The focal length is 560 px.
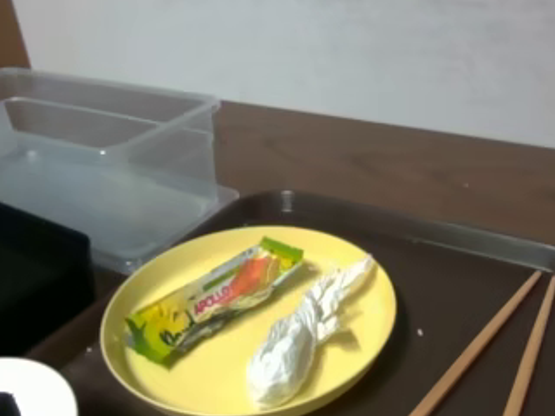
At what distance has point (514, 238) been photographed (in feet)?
1.323

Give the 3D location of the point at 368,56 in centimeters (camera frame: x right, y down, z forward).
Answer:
(10.4, -17.2, 64.6)

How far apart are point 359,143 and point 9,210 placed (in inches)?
14.10

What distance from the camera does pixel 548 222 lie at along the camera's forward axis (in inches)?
17.83

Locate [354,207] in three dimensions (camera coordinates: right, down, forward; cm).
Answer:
(6.5, 0.0, 47.2)

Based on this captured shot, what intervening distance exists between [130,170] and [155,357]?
0.139 metres

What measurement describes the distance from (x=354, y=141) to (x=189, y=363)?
14.40 inches

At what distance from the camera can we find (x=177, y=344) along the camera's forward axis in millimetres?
346

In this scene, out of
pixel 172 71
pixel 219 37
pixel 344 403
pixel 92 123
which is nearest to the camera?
pixel 344 403

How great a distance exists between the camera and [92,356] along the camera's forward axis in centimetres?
35.5

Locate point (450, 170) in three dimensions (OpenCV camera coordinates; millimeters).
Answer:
(169, -36, 547)

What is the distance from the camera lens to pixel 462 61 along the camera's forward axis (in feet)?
1.931

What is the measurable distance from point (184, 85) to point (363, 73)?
0.289m

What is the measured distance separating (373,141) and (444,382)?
36.6cm

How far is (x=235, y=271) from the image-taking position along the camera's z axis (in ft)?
1.326

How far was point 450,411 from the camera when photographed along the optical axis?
0.951 ft

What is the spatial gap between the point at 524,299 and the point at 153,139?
27.9cm

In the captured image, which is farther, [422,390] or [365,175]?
[365,175]

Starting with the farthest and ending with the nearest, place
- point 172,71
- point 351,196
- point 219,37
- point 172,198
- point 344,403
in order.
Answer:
point 172,71 > point 219,37 > point 351,196 > point 172,198 > point 344,403

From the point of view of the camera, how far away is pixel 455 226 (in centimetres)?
42.6

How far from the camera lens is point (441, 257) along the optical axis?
0.415 m

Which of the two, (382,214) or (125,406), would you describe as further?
(382,214)

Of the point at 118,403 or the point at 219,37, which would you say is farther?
the point at 219,37
